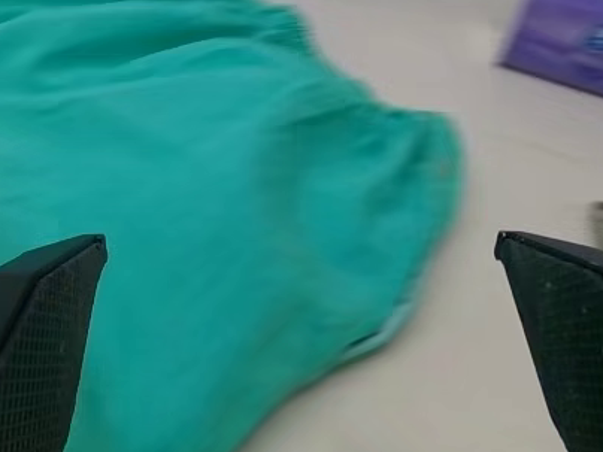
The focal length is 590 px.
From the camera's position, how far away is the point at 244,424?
161mm

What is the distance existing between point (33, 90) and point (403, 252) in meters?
0.179

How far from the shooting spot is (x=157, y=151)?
0.218 meters

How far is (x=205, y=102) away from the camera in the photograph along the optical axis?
239 millimetres

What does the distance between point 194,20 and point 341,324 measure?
0.698 ft

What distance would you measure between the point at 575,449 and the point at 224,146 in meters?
0.161

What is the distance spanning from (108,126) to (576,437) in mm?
199

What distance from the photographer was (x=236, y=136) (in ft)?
0.733

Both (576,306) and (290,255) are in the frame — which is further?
(290,255)

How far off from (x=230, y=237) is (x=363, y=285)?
5.5 centimetres

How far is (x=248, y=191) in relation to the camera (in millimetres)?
209

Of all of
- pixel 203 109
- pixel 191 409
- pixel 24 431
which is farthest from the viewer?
pixel 203 109

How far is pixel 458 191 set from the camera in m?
0.285

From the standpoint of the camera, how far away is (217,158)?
0.214 meters

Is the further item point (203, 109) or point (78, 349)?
point (203, 109)

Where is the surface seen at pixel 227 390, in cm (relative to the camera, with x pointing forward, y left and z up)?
(16.3, 2.0, -4.5)

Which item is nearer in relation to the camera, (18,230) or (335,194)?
(18,230)

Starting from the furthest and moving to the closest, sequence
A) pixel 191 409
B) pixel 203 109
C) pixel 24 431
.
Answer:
1. pixel 203 109
2. pixel 191 409
3. pixel 24 431

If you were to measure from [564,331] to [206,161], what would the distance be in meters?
0.150

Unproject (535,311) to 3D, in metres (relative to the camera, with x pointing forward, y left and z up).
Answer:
(0.097, -0.037, -0.013)

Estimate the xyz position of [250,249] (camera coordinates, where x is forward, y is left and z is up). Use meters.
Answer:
(0.194, 0.017, -0.008)

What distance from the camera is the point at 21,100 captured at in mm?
245

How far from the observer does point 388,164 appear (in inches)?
10.73
